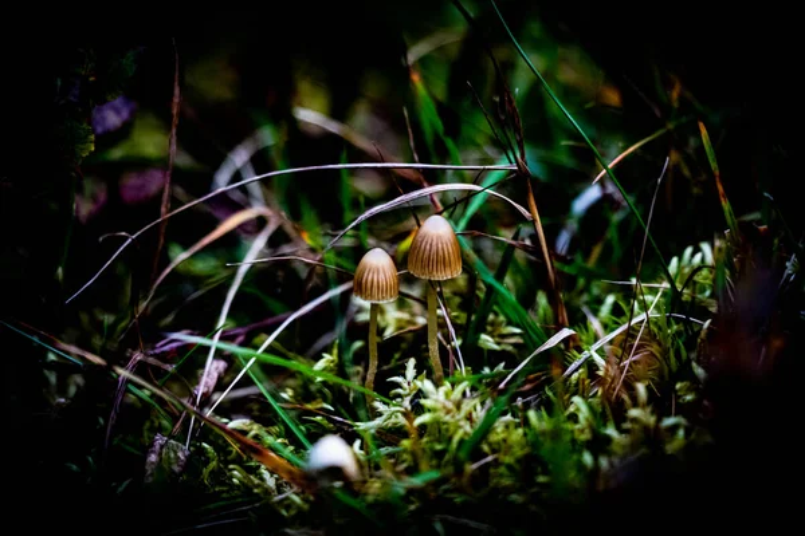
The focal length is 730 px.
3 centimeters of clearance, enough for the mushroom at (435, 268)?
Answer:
Yes.
